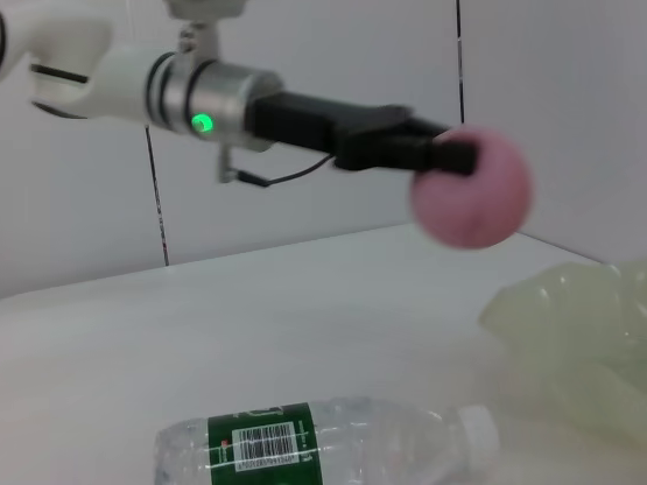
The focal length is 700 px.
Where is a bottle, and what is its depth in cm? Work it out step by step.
Pixel: (332, 445)
Edge pixels: (155, 440), (497, 440)
Span in the image = 497 - 155 = 342 px
True span ~ 17.7 cm
Distance from the camera = focal length * true span / span in the image = 700 * 17.7 / 342 = 36.2 cm
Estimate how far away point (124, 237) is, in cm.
84.5
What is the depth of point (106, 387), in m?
0.555
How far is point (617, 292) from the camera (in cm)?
53.1
